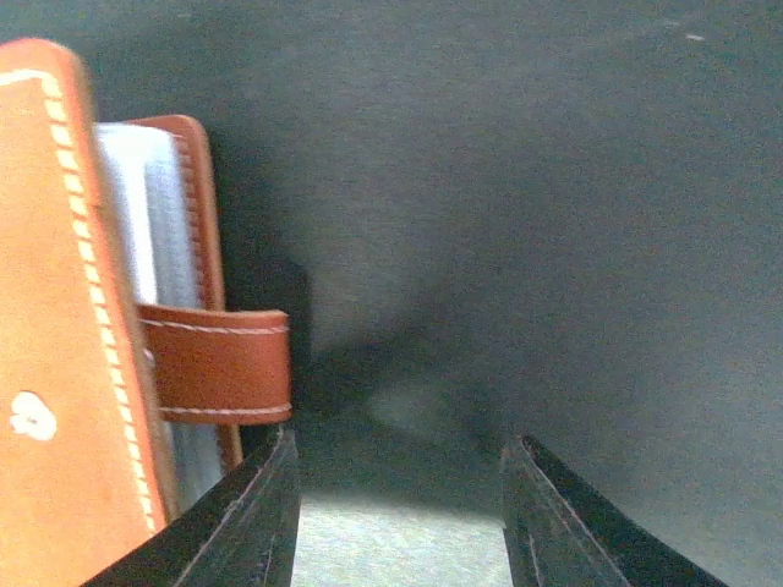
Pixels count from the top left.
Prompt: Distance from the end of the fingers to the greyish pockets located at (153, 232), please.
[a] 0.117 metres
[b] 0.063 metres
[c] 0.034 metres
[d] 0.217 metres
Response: b

